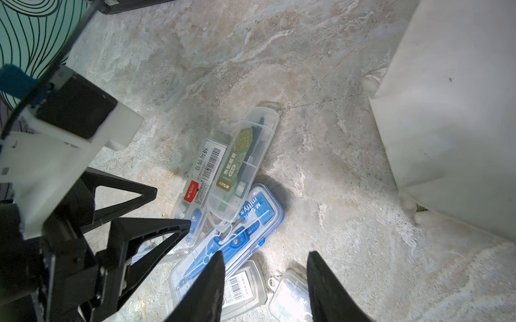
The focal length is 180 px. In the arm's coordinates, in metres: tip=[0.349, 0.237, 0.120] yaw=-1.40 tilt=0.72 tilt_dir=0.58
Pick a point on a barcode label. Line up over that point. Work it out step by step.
Barcode label: at (237, 287)
Spot straight below the gripper: (297, 227)
Offset right in the picture: about -0.065 m
Offset up in the picture: about -0.060 m
Picture right, in the arm's axes = (cos(yaw), sin(yaw)) = (cos(-1.40), sin(-1.40)) = (0.170, -0.985)
Picture up, in the arm's axes = (-sin(yaw), cos(yaw)) = (0.985, 0.170)
Move = offset right * picture right + offset up * picture up = -0.065 * (0.170, -0.985) + (-0.060) * (0.985, 0.170) = (-0.070, 0.054) m
Target = tip + move = (0.349, 0.237) + (-0.070, 0.054) = (0.279, 0.291) m
Length of the move = sqrt((-0.070)^2 + 0.054^2) = 0.088 m
Already lined up (within 0.02 m)? 0.088 >= 0.02, so no
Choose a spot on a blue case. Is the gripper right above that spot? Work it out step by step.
Blue case: at (260, 213)
Spot straight below the gripper: (297, 227)
Offset right in the picture: about -0.035 m
Offset up in the picture: about 0.014 m
Picture right, in the arm's axes = (cos(yaw), sin(yaw)) = (cos(-1.40), sin(-1.40)) = (0.170, -0.985)
Picture up, in the arm's axes = (-sin(yaw), cos(yaw)) = (0.985, 0.170)
Move = offset right * picture right + offset up * picture up = -0.035 * (0.170, -0.985) + 0.014 * (0.985, 0.170) = (0.008, 0.037) m
Target = tip + move = (0.349, 0.237) + (0.008, 0.037) = (0.357, 0.274) m
Length of the move = sqrt(0.008^2 + 0.037^2) = 0.038 m
Lined up (within 0.02 m)? 0.038 >= 0.02, so no
